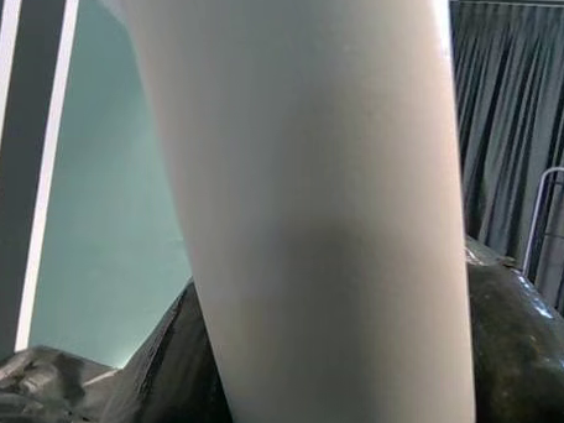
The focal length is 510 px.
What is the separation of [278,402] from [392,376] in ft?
0.044

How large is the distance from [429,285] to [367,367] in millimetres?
11

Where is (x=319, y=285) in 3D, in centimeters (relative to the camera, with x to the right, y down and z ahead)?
(0.4, 0.8, 5.4)

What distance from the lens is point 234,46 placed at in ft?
0.196

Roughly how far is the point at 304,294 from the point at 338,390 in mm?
12

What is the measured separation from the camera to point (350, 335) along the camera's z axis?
55mm

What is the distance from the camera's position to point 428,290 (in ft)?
0.180

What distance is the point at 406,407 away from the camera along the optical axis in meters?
0.056

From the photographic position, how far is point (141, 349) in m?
0.064

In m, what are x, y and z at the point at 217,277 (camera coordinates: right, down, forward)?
(-0.007, 0.008, 0.057)

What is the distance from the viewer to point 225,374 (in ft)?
0.201

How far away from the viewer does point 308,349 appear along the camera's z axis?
5.6 cm

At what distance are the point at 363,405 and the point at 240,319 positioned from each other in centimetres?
1.6

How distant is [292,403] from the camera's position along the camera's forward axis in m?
0.058

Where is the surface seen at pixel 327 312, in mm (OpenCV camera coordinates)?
(5, 11, 55)

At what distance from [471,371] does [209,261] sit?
0.034m

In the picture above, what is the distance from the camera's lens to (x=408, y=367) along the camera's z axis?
5.6 cm
